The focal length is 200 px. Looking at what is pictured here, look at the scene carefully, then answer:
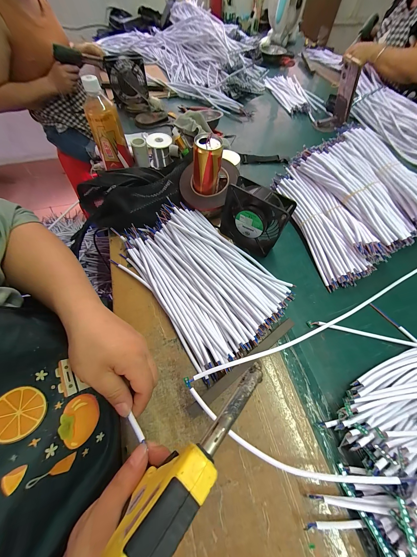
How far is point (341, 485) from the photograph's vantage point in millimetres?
256

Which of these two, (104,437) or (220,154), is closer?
(104,437)

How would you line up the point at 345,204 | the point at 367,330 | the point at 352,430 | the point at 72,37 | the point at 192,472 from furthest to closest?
the point at 72,37 > the point at 345,204 > the point at 367,330 > the point at 352,430 > the point at 192,472

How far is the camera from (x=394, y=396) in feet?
0.950

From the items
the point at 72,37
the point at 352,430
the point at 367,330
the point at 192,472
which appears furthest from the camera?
the point at 72,37

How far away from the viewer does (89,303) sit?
0.803 ft

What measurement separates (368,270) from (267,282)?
7.80 inches

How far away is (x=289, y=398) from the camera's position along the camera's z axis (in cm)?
30.0

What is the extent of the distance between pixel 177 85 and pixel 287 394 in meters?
1.094

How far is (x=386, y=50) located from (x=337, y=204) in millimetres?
946

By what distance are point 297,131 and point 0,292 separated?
36.09 inches

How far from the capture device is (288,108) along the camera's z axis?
75.2cm

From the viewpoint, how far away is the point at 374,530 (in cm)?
22.3

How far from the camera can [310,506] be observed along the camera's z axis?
245 millimetres

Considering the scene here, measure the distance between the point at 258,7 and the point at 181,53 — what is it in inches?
31.80

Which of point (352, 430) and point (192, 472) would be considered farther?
point (352, 430)

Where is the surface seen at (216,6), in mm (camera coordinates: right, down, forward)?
(51, -1696, 1239)

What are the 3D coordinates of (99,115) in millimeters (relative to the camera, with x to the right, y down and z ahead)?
(-228, -340, 415)

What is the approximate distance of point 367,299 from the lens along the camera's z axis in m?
0.382

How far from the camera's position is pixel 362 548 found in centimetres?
23.1

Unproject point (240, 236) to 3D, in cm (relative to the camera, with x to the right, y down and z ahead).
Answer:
(6.9, -9.3, 43.3)

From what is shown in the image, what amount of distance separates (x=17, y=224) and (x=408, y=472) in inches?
23.55

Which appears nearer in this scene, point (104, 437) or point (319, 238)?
point (104, 437)
